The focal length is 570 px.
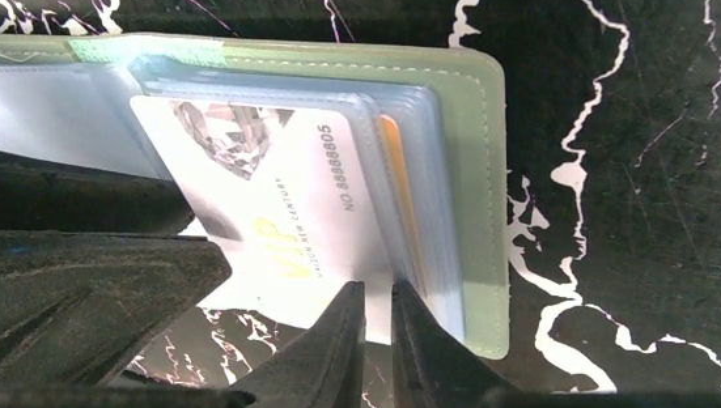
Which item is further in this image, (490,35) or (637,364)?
(637,364)

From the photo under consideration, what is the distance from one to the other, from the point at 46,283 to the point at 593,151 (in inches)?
4.48

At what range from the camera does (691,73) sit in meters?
0.094

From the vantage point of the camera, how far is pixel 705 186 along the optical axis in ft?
0.351

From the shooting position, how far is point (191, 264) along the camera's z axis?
0.461 feet

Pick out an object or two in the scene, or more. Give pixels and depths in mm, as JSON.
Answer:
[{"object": "half-out white card", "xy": [272, 200], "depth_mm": 137}, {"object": "orange card", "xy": [401, 182], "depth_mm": 119}]

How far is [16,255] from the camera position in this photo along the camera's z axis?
112 millimetres

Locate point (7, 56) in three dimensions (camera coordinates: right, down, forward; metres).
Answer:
(-0.093, -0.039, 0.153)

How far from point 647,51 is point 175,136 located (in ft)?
0.326

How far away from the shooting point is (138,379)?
0.348m

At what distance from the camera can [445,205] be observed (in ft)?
0.410

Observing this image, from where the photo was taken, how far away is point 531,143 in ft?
0.379

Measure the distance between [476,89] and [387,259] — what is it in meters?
0.050

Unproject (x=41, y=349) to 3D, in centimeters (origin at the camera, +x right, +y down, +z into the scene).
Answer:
(-7.0, 3.2, 12.6)

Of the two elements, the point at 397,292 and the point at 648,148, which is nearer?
the point at 648,148

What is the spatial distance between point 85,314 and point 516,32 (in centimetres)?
10.9

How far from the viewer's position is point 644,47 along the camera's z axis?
3.69 inches
